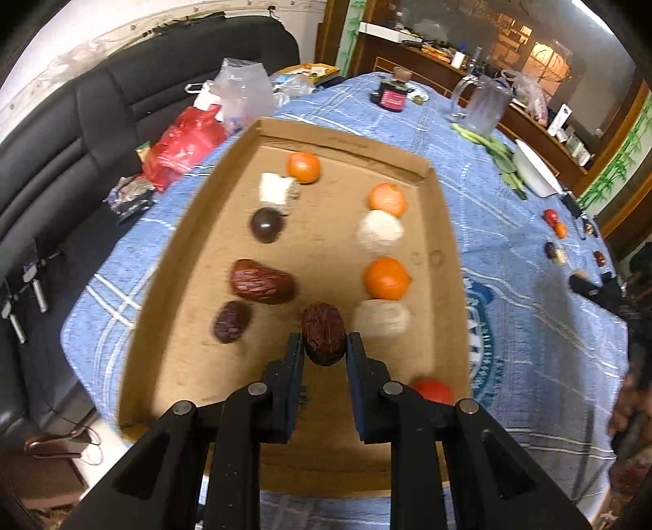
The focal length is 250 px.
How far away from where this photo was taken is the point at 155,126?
62.0cm

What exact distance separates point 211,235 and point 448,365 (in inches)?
8.24

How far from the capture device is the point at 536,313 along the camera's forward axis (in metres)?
0.223

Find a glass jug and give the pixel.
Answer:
(483, 104)

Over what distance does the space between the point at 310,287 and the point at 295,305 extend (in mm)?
18

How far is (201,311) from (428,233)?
8.53 inches

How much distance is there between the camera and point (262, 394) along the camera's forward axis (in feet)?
0.251

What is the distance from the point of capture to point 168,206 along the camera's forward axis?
19.3 centimetres

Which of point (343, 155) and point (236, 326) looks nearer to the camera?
point (236, 326)

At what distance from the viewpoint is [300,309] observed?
0.172 m

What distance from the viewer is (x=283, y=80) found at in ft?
2.485

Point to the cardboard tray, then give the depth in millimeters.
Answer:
(196, 228), 167 millimeters

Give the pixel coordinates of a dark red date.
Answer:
[323, 333]

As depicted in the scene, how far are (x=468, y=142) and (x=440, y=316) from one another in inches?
16.67

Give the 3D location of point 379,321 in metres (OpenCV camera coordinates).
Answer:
(0.034, 0.029, 0.152)

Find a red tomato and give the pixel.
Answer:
(433, 390)

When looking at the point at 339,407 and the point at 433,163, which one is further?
the point at 433,163

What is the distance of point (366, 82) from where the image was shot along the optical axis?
439 millimetres

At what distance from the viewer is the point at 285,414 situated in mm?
72

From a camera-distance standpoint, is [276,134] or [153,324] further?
[276,134]

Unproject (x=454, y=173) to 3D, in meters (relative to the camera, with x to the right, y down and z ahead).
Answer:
(0.193, -0.151, 0.316)
